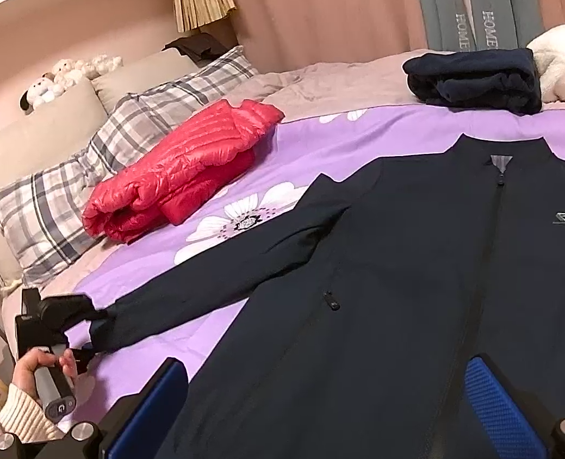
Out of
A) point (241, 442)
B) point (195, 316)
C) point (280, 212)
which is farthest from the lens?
point (280, 212)

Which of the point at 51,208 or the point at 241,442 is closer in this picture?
the point at 241,442

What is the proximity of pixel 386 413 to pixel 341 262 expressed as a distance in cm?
20.6

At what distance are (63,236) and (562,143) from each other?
1.153 metres

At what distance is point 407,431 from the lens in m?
0.195

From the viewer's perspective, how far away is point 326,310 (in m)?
0.338

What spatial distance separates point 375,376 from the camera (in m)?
0.249

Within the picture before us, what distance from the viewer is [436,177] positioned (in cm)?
48.4

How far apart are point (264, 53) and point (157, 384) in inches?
69.50

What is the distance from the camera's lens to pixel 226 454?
23.0 centimetres

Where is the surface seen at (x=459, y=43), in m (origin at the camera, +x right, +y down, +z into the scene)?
(0.661, -0.762, 1.034)

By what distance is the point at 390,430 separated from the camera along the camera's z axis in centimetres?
20.2

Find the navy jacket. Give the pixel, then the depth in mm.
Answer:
[469,290], 288 mm

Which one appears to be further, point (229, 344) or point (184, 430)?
point (229, 344)

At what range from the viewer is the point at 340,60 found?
4.536 feet

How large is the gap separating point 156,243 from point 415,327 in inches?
21.78

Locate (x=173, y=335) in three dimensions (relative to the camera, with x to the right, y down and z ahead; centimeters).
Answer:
(-14.6, 13.3, 40.3)

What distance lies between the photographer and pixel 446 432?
0.593 feet
